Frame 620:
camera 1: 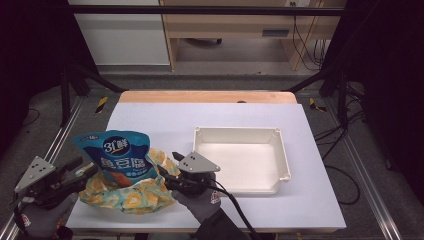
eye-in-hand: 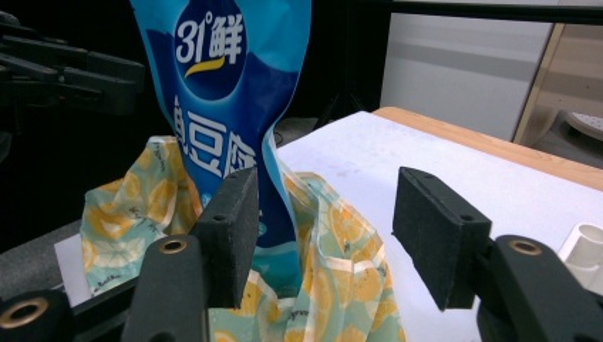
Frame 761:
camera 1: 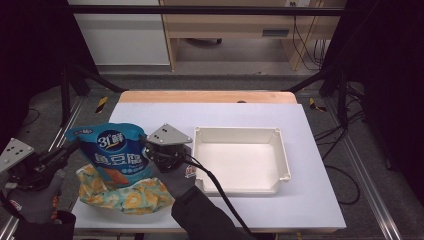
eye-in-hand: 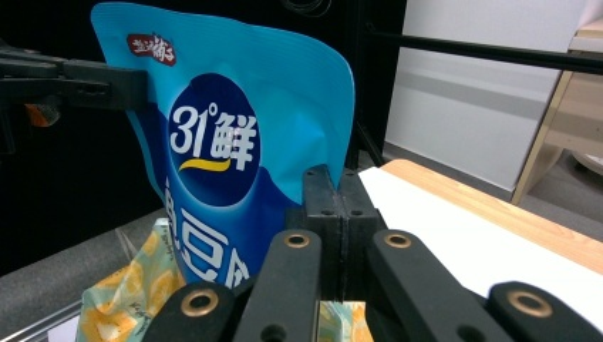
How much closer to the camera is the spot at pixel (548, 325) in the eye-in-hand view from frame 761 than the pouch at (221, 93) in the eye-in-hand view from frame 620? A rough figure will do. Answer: 5in
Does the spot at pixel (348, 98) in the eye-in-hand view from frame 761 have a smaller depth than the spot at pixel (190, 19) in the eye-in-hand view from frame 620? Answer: Yes
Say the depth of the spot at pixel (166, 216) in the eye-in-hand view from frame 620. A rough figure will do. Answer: About 12in
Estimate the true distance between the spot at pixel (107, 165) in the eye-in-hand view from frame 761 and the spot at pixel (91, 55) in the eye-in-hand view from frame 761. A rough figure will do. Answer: About 16in
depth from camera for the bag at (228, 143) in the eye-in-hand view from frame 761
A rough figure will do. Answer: About 6in
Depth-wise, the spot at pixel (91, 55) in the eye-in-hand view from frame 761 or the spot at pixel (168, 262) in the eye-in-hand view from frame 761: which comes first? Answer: The spot at pixel (168, 262) in the eye-in-hand view from frame 761
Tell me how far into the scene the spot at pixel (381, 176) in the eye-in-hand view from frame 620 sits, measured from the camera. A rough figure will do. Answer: About 16in
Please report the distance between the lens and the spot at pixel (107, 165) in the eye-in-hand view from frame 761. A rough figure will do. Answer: About 44in
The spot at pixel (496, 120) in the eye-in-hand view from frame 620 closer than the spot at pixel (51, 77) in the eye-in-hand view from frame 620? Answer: No
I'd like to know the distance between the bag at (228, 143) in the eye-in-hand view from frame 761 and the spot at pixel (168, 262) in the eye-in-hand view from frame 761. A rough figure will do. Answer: About 8in
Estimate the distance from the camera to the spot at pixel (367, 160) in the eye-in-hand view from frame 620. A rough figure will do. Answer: About 17in
